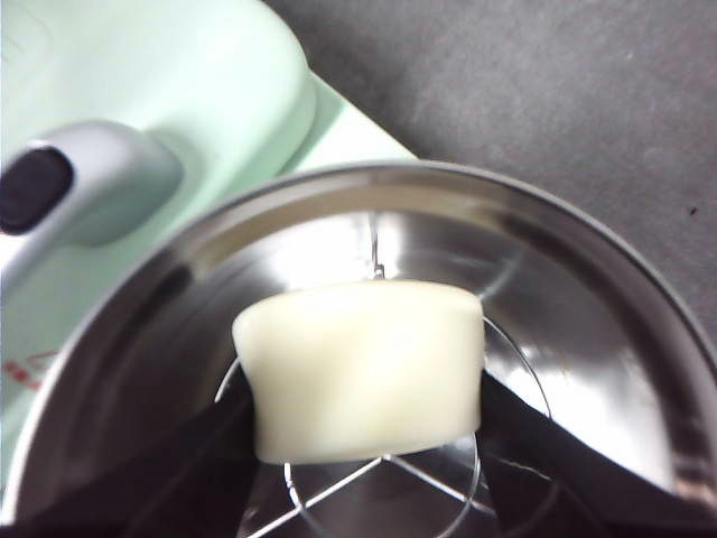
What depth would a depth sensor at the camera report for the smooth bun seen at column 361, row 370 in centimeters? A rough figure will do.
10 centimeters

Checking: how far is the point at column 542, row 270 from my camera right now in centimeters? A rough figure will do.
15 centimeters

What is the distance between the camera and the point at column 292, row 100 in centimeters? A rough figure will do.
17 centimeters

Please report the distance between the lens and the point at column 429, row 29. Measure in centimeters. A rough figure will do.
26 centimeters

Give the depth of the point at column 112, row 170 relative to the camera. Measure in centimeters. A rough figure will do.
13 centimeters

